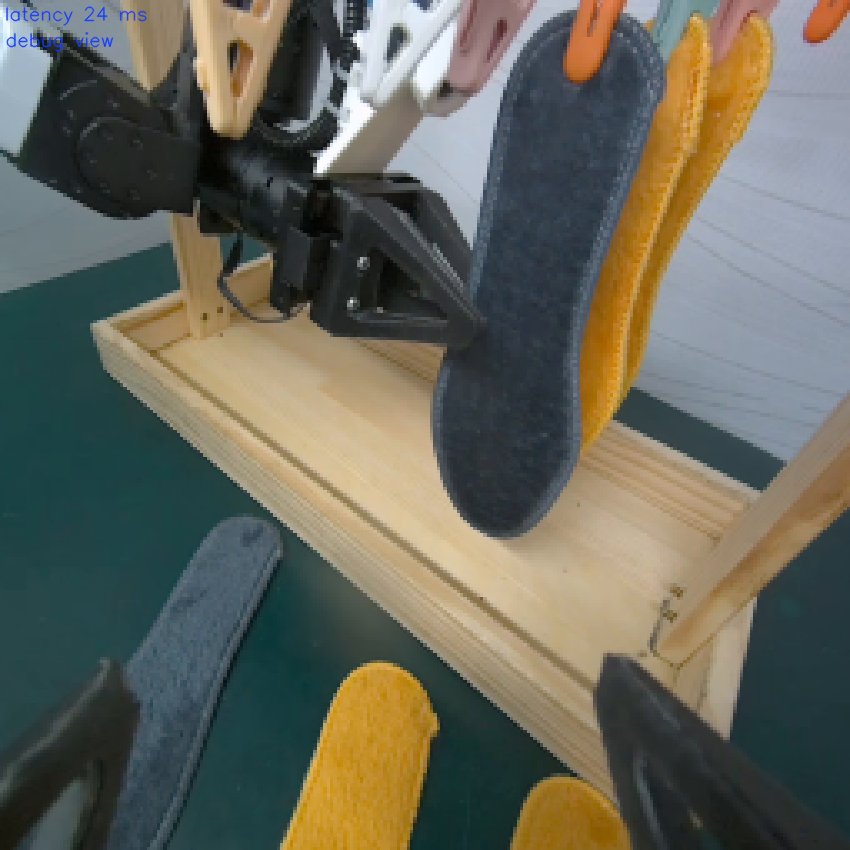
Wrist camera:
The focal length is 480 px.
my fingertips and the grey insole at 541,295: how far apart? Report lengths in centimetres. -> 17.0
